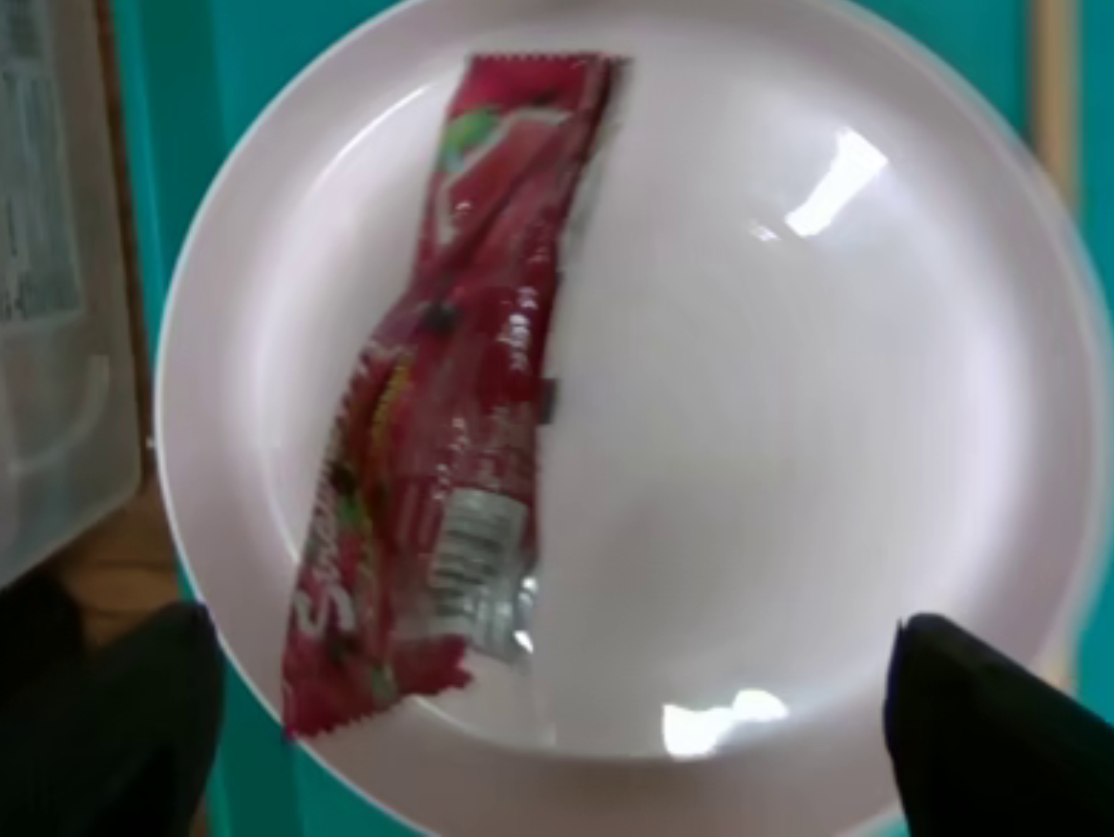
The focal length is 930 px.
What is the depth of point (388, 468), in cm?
17.7
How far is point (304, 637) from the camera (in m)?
0.159
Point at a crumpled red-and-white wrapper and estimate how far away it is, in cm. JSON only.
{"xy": [442, 405], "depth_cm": 18.2}
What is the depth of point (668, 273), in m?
0.194
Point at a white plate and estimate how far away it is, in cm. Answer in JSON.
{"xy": [788, 379], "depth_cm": 19.3}
